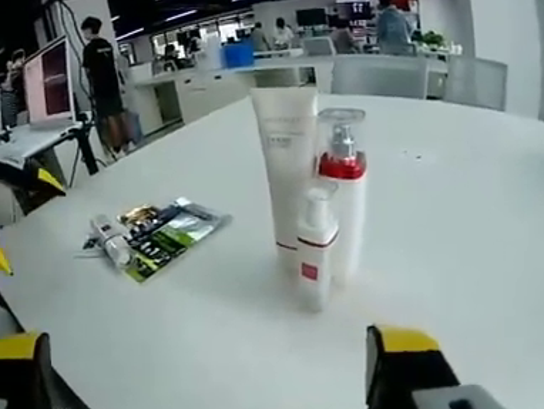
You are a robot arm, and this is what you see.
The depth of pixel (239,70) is 260.3 cm.
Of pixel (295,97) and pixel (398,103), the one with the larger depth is pixel (398,103).
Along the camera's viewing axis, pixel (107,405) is 17.8 cm out.
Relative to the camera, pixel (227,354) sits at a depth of 23.2 cm.
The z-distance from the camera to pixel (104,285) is 31.1 cm.
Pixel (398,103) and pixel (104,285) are 98.0 cm apart.
